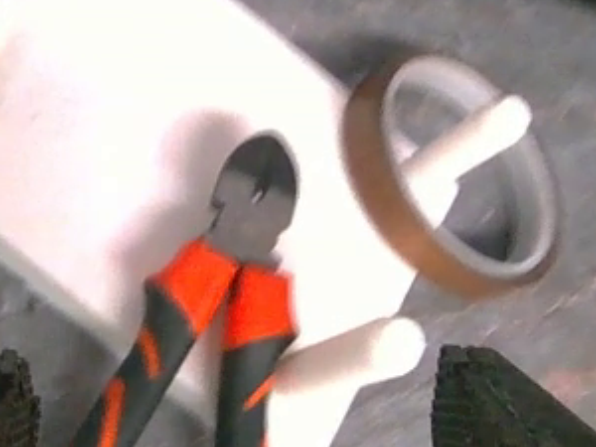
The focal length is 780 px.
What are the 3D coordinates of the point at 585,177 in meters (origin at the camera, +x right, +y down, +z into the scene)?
(0.122, -0.020, 0.339)

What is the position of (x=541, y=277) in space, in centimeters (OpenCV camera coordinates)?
(8.7, 1.9, 28.9)

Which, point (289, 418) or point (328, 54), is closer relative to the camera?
point (289, 418)

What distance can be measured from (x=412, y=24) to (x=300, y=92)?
0.277 feet

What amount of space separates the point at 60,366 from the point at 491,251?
0.166 metres

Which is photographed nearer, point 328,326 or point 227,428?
point 227,428

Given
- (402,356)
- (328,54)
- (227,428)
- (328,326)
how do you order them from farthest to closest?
(328,54), (328,326), (227,428), (402,356)

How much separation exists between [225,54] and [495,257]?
0.420 feet

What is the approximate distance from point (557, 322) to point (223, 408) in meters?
0.150

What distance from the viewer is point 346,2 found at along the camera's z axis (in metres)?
0.316

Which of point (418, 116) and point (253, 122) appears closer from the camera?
point (253, 122)

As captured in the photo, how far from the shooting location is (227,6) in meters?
0.268

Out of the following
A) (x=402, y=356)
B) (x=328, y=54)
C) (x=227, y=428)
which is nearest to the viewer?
(x=402, y=356)

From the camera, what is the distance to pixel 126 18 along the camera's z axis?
24.8cm

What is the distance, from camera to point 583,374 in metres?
0.299

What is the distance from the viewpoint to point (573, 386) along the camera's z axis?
296 millimetres

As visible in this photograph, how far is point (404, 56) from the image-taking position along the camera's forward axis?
0.288 metres

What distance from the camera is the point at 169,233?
230 millimetres

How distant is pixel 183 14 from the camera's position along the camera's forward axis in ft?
0.849

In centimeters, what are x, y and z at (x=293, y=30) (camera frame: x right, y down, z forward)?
(-0.2, -7.5, 29.8)

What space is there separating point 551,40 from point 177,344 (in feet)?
0.804

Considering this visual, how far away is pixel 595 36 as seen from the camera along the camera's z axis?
378 mm

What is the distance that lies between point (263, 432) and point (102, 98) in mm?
109
